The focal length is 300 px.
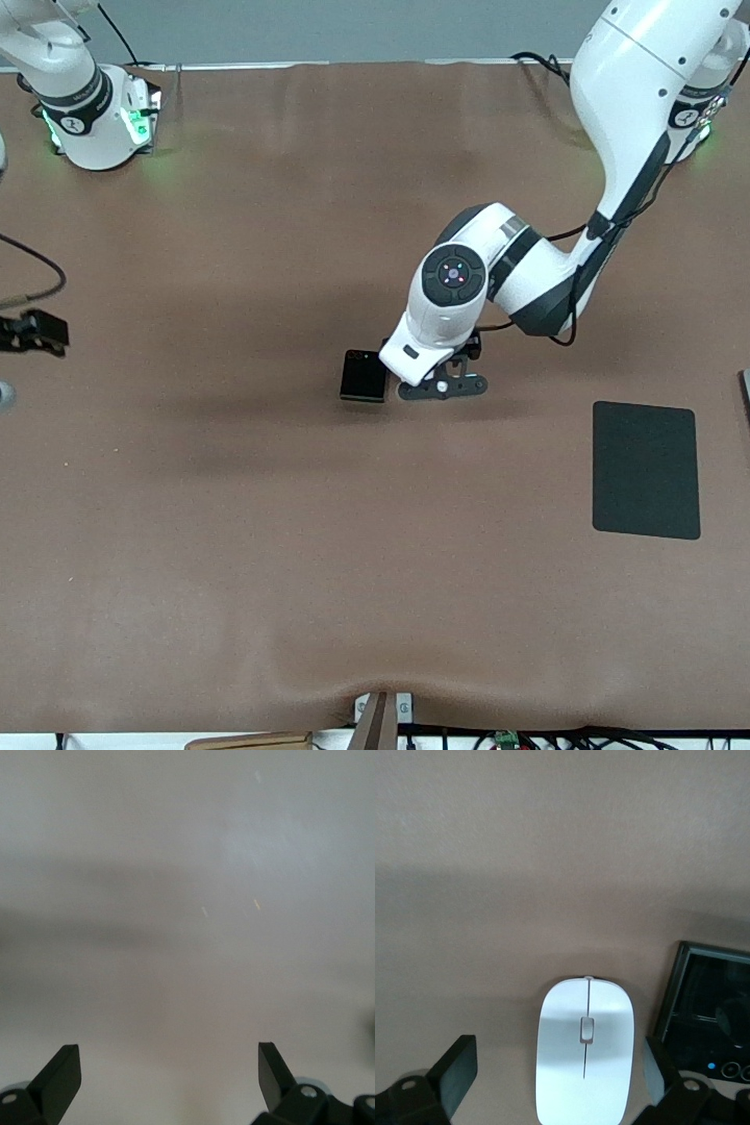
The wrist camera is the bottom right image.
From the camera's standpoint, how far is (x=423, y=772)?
0.536 feet

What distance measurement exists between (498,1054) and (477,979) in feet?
0.17

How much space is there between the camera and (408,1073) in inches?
7.85

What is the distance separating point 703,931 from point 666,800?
0.08 meters

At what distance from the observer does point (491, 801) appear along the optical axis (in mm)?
165

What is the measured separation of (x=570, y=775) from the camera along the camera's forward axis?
16.0cm

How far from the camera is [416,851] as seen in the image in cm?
17.3

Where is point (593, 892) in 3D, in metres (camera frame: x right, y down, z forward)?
(0.018, -0.026, 0.174)

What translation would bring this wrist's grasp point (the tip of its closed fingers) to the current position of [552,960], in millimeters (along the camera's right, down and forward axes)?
(-5, -50, 21)

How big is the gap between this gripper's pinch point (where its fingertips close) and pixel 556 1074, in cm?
2.2

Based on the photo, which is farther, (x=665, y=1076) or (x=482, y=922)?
(x=482, y=922)

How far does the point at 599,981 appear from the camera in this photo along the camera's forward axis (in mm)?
175

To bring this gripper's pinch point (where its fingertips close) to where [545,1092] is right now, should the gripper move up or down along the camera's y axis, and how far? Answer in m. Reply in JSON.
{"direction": "down", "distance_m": 0.030}

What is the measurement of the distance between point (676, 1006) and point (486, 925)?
0.401ft

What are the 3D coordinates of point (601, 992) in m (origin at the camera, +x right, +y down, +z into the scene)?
(0.022, 0.032, 0.172)

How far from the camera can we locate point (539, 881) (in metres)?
0.17

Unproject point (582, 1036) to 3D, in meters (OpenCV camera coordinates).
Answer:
(0.012, 0.057, 0.172)

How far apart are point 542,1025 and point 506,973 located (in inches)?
1.55

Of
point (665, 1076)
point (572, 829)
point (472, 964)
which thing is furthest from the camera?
point (472, 964)

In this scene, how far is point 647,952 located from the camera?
181mm

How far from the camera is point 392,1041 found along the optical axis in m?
0.20

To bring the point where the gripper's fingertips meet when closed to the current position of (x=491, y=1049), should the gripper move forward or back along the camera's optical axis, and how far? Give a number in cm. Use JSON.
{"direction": "forward", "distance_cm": 3.7}

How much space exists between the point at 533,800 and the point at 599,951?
0.303ft

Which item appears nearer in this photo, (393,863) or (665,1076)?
(665,1076)

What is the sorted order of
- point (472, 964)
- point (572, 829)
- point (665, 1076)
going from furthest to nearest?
1. point (472, 964)
2. point (572, 829)
3. point (665, 1076)

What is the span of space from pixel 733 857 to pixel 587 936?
95 millimetres
